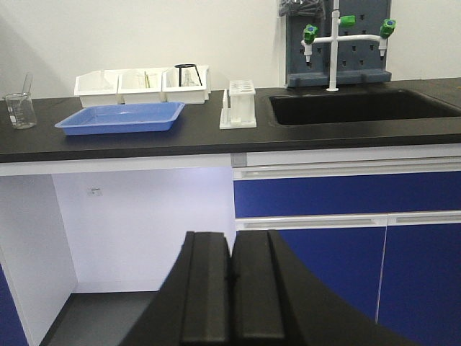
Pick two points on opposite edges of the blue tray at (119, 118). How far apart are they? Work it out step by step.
Real span ~ 33.3 cm
Opposite edges: (61, 121), (177, 116)
Apparent span = sqrt((177 - 61)**2 + (121 - 116)**2) = 116 px
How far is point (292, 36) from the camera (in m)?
1.427
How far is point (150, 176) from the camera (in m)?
1.303
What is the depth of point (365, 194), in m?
0.897
